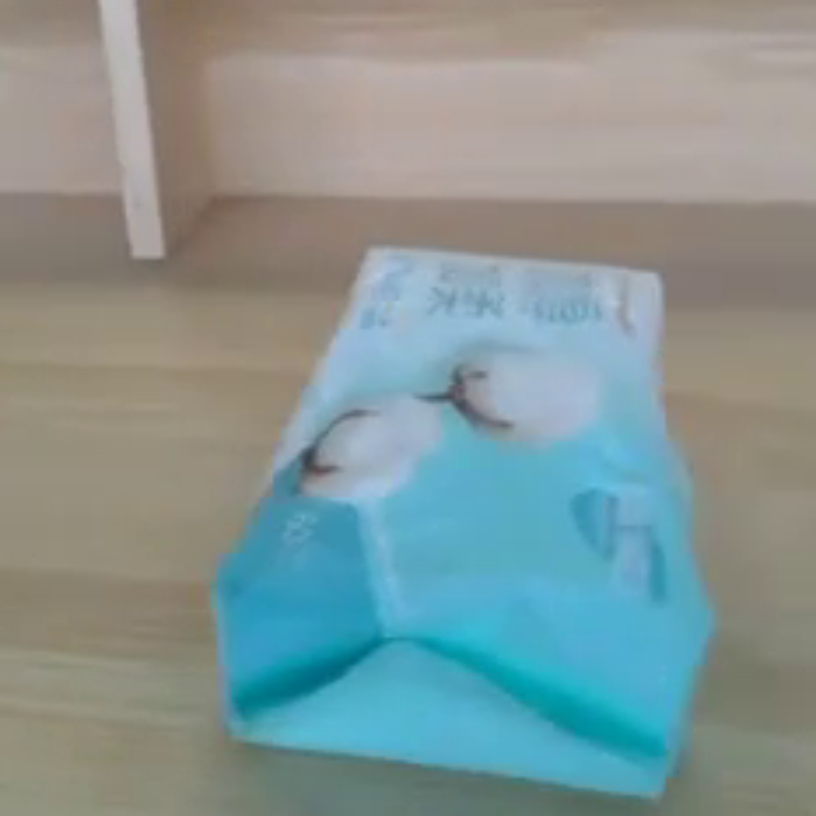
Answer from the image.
Question: What width must the gripper clear to close on the package at (457, 593)?
Options: 8.7 inches | 4.0 inches | 19.0 inches
Answer: 4.0 inches

